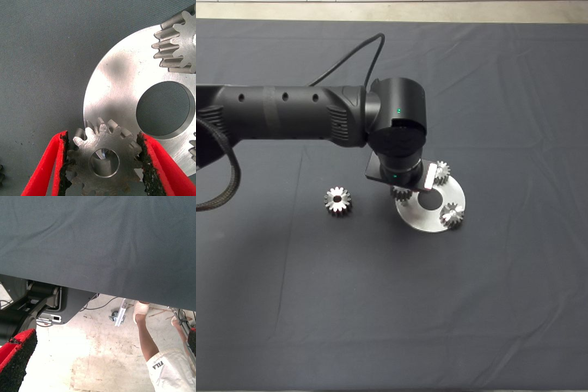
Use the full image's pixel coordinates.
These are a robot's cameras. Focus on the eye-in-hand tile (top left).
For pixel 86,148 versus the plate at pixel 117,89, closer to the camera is pixel 86,148.
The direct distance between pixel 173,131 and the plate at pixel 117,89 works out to 6.8 centimeters.
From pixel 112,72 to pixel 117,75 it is 0.5 centimeters.
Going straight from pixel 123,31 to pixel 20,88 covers 9.4 centimeters.
